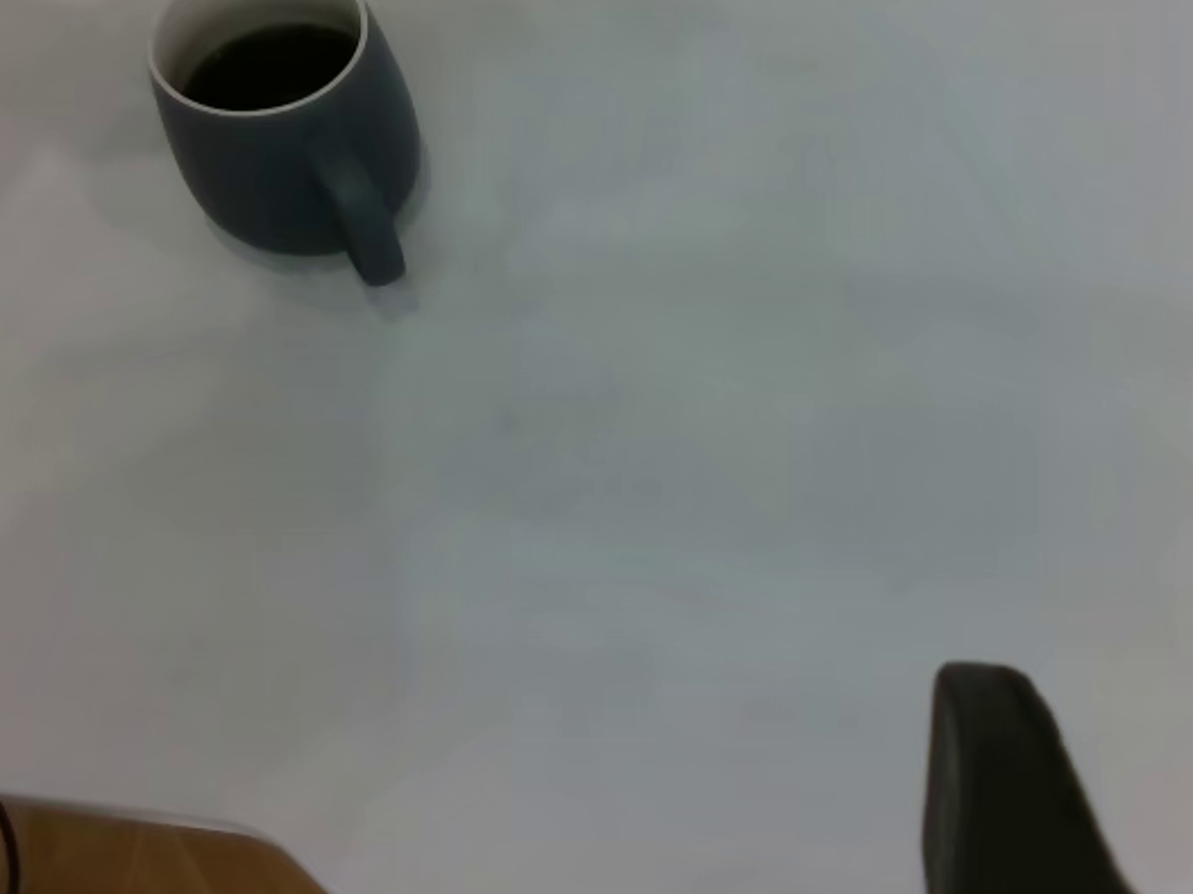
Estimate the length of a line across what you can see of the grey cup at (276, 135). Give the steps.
True size ~ 9.4 cm
Edges: (179, 172), (406, 87)
Size in the image = sqrt((406 - 179)**2 + (172 - 87)**2) = 242 px
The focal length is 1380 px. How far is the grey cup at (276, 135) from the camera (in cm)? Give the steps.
Distance from the camera = focal length * true size / size in the image = 1380 * 9.4 / 242 = 53.6 cm
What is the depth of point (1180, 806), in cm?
46.1
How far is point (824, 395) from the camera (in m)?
0.537
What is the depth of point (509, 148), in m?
0.597
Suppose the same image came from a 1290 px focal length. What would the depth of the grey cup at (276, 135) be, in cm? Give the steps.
Distance from the camera = focal length * true size / size in the image = 1290 * 9.4 / 242 = 50.1 cm
